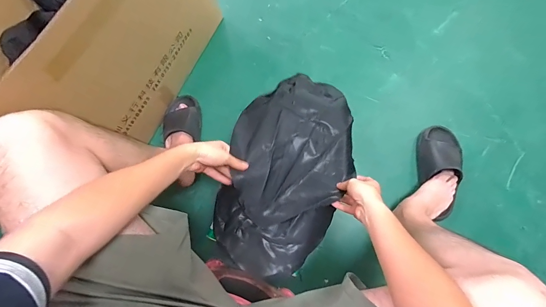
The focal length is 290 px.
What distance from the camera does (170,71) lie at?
87.9 centimetres

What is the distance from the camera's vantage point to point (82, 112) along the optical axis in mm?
635

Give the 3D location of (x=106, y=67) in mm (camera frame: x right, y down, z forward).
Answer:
(-357, -184, 621)

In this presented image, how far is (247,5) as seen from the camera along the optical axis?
3.496 ft

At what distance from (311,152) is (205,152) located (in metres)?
0.251

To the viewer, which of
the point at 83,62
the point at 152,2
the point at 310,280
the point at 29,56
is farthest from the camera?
the point at 310,280

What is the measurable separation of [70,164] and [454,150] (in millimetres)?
940

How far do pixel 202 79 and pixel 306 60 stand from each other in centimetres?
36.9

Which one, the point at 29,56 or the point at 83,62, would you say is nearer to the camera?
the point at 29,56

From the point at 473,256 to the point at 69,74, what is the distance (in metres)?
0.786

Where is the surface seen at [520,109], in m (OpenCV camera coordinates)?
(0.845, -0.152, 0.990)

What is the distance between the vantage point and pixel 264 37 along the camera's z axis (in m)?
1.025

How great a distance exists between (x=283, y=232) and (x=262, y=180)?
5.10 inches

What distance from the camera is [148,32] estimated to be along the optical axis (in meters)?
0.687

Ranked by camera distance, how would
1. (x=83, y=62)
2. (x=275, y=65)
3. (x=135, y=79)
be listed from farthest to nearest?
(x=275, y=65) → (x=135, y=79) → (x=83, y=62)

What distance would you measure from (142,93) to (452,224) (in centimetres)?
103.2

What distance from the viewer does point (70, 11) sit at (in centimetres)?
47.3

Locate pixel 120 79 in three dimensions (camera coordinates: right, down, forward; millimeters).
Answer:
(-361, -174, 683)

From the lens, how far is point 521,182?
3.081 ft

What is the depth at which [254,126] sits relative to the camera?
69.9cm

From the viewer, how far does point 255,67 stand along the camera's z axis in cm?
100.2

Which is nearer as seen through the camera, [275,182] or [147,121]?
[275,182]

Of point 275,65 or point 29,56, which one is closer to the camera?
point 29,56
